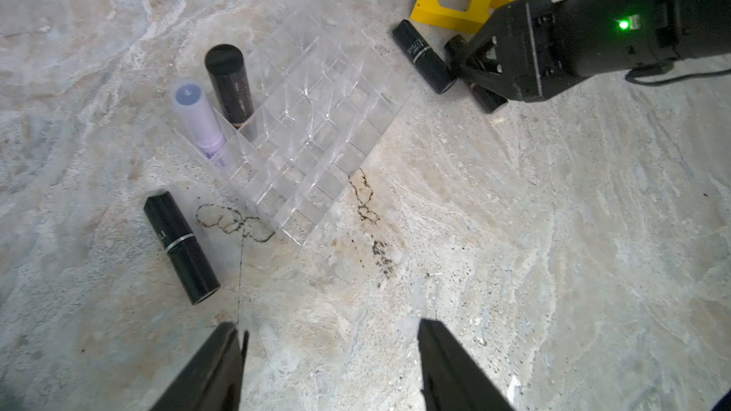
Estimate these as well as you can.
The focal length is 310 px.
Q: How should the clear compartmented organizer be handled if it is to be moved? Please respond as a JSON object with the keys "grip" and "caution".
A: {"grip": "Hold it gently by its outer edges and keep it level.", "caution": "Avoid squeezing the thin walls or tipping out the tubes standing in it."}
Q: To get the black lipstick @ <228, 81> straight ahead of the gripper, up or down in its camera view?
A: up
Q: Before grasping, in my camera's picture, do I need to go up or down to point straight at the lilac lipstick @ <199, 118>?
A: up
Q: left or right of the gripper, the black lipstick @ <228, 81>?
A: left
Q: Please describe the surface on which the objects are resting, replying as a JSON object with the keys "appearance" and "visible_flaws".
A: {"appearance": "stone-like, with mottled beige and grey tones", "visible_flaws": "dark cracks"}
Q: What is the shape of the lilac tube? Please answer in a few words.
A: A slender cylinder.
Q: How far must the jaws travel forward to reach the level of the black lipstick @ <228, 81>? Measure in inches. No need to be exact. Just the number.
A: 4
